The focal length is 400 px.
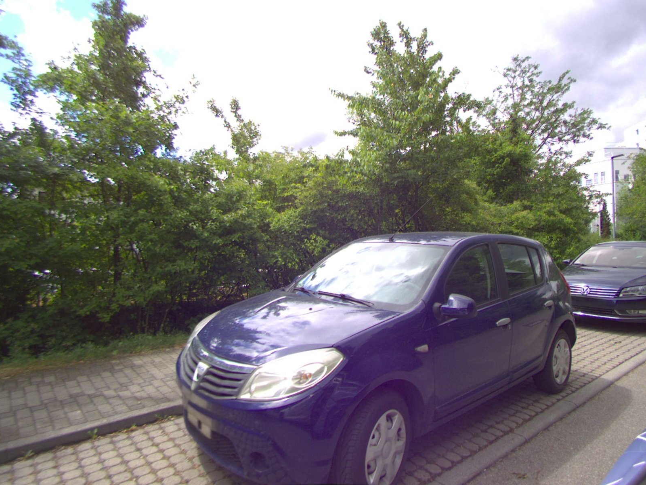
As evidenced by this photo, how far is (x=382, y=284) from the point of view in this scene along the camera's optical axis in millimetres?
4289

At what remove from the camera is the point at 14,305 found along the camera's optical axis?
24.4 ft

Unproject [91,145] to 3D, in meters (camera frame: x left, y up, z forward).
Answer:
(4.00, 1.62, 6.98)

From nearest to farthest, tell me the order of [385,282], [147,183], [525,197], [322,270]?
[322,270] → [385,282] → [147,183] → [525,197]

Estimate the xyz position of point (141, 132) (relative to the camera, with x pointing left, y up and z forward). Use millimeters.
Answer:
(3165, 1849, 7031)

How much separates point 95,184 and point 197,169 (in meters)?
2.09

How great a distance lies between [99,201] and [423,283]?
229 inches

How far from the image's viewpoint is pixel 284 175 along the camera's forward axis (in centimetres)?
941

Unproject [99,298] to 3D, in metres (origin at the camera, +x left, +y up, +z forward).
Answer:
(3.59, -0.86, 6.52)

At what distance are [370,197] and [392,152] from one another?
1.30 meters

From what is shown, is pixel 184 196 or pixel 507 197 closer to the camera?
pixel 184 196

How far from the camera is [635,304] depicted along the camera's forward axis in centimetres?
622

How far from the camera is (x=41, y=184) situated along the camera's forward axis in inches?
260

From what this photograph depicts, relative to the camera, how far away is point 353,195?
31.6 feet

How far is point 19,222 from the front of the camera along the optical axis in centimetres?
666

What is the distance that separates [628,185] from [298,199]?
143 ft

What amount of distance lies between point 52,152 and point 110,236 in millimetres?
1530

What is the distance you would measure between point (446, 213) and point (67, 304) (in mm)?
9615

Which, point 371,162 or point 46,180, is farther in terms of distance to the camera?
point 371,162

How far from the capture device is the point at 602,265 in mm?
7240

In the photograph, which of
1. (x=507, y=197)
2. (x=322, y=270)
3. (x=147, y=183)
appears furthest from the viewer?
(x=507, y=197)

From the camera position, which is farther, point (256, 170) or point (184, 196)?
point (256, 170)

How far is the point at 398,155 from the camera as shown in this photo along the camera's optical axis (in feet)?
28.4
